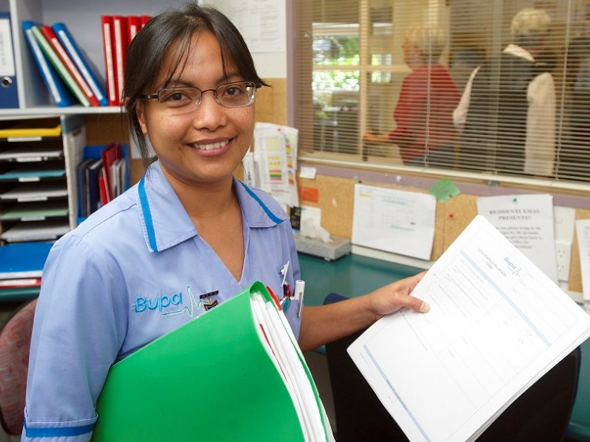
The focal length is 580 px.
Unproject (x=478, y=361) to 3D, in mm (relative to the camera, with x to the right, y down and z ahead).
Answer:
(289, 222, 921)

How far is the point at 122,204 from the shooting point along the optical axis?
932 mm

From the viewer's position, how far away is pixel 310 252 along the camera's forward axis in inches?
80.0

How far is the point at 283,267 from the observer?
43.5 inches

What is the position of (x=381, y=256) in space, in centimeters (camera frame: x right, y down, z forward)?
(30, 12, 201)

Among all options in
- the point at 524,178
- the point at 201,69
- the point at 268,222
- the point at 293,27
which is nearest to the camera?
the point at 201,69

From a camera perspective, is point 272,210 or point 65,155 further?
point 65,155

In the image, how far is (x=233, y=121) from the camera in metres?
0.94

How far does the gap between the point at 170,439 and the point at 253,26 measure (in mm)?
1694

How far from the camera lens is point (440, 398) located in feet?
3.06

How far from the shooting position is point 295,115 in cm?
213

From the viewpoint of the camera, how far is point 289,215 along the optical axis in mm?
2199

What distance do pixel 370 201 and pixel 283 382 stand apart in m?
1.39

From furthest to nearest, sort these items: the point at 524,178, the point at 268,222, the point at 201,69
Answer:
the point at 524,178 > the point at 268,222 > the point at 201,69

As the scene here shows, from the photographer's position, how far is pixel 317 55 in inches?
81.2

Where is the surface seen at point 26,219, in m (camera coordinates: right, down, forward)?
(-0.99, -0.01, 2.13)

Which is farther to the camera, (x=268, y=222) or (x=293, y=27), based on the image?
(x=293, y=27)

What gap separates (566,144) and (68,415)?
1.43 meters

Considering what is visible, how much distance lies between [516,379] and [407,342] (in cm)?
20

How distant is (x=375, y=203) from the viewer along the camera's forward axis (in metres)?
1.98

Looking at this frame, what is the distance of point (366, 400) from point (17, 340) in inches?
33.8

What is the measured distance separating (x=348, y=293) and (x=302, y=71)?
0.86 m

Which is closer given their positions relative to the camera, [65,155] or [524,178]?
[524,178]
